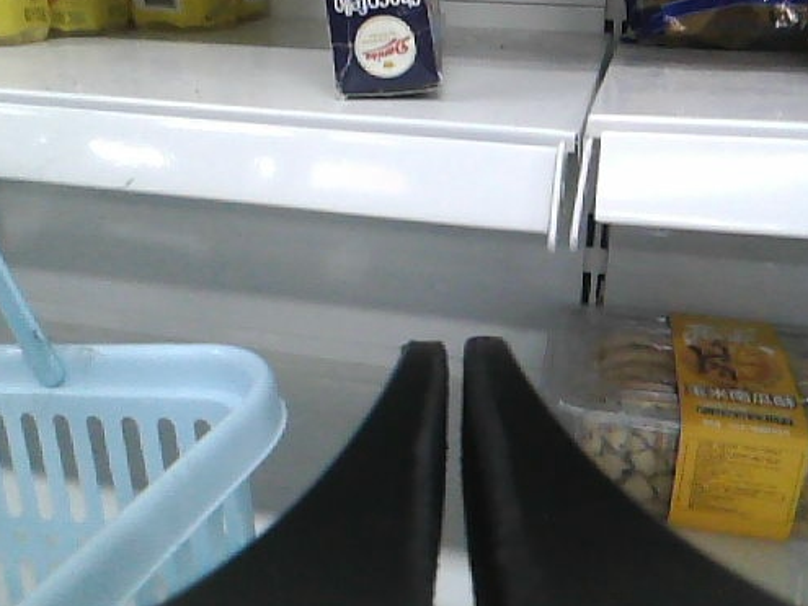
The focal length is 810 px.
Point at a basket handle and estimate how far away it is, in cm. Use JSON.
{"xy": [13, 306], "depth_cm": 31.4}
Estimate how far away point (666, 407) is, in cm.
50.4
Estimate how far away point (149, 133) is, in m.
0.298
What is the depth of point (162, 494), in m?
0.224
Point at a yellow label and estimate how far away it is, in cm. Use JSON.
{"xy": [741, 461], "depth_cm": 48.6}
